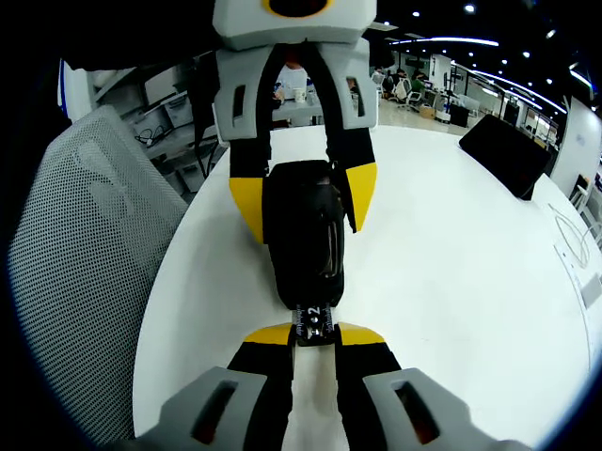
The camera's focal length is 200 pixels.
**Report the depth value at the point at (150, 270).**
6.9 inches.

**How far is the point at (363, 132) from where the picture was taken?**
4.2 inches.

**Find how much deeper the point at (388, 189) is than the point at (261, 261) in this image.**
2.5 inches.

